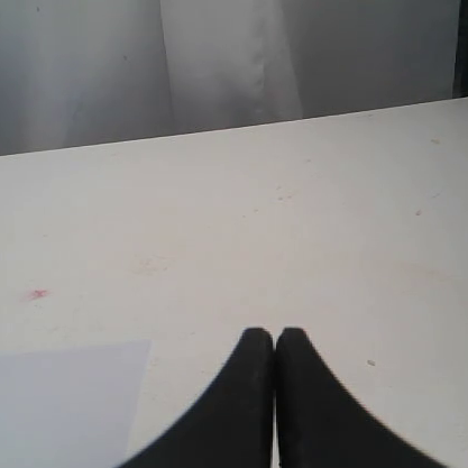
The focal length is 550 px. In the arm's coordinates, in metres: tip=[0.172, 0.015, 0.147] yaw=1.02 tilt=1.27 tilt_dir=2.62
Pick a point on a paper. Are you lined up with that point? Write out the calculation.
Paper: at (9, 432)
Going straight down, the gripper lands: below the picture
Error right in the picture ≈ -0.168 m
Error up in the picture ≈ 0.121 m
Picture right, in the arm's axes = (cos(yaw), sin(yaw)) = (cos(1.02), sin(1.02)) = (0.523, 0.852)
Picture up, in the arm's axes = (-sin(yaw), cos(yaw)) = (-0.852, 0.523)
Move = error right · picture right + error up · picture up = -0.168 · (0.523, 0.852) + 0.121 · (-0.852, 0.523) = (-0.191, -0.080) m
Target = tip + move = (0.172, 0.015) + (-0.191, -0.080) = (-0.019, -0.065) m
Length of the move = √((-0.191)² + (-0.080)²) = 0.207 m
Lined up (within 0.02 m)? 0.207 ≥ 0.02, so no
